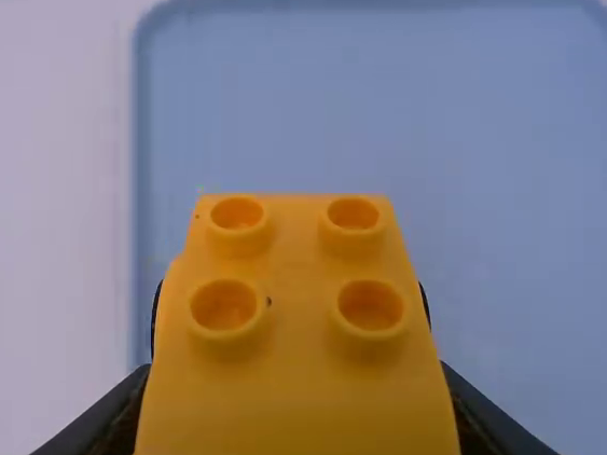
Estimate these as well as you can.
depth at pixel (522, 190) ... 21.0cm
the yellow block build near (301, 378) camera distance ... 6.0cm
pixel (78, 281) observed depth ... 17.1cm
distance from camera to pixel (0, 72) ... 20.5cm
